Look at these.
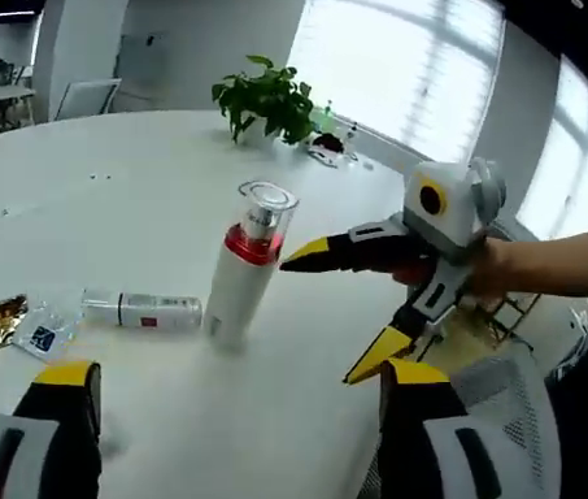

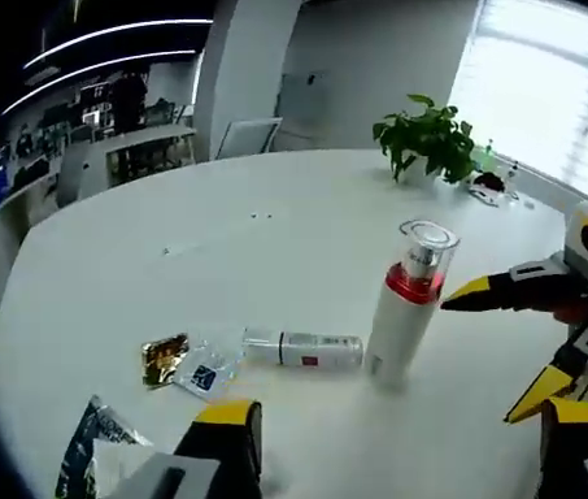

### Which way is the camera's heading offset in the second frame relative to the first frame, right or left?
Left.

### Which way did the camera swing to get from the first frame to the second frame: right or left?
Left.

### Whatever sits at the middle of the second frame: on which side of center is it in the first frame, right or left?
Left.

